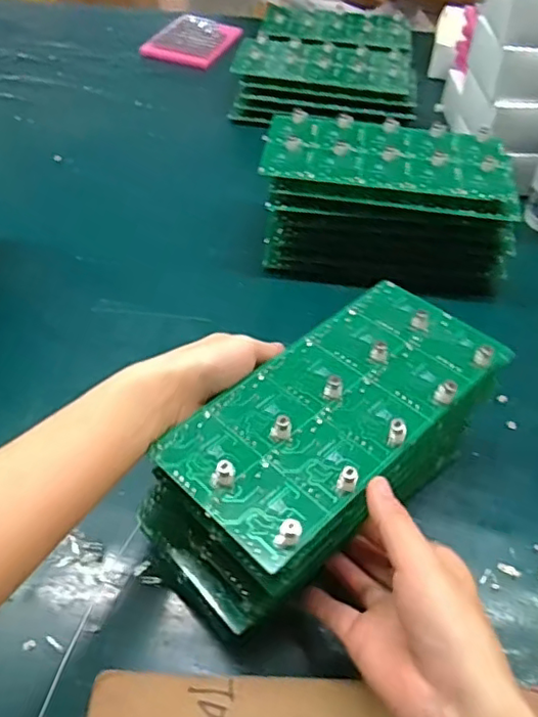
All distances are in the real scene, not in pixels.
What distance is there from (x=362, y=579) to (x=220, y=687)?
0.104 metres

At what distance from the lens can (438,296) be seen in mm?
627

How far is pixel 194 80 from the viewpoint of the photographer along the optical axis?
940 millimetres

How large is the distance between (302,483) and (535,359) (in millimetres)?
319

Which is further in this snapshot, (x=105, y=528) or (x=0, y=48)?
(x=0, y=48)

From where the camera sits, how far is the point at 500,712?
24.8cm

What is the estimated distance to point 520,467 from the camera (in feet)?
1.581

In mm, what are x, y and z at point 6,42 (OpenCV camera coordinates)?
(-417, -503, 987)

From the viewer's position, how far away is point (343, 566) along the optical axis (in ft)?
1.301

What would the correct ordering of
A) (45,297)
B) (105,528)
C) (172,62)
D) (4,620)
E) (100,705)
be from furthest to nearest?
(172,62) → (45,297) → (105,528) → (4,620) → (100,705)

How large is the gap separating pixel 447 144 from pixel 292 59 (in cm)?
34.0

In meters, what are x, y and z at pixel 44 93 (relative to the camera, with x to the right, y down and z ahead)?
(-0.321, -0.379, 0.887)

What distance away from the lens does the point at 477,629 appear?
0.886ft

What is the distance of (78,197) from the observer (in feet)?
2.338

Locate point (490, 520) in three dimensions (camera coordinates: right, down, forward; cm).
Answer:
(16.3, 11.9, 44.8)

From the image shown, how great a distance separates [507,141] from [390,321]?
0.373 metres

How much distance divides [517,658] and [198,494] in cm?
23.0

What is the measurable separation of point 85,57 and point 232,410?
83.0 cm

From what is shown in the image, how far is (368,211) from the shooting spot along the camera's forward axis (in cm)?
57.4

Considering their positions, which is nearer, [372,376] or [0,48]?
[372,376]

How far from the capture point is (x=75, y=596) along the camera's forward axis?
396mm

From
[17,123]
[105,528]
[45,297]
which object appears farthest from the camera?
[17,123]

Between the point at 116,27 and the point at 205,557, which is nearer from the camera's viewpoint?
the point at 205,557
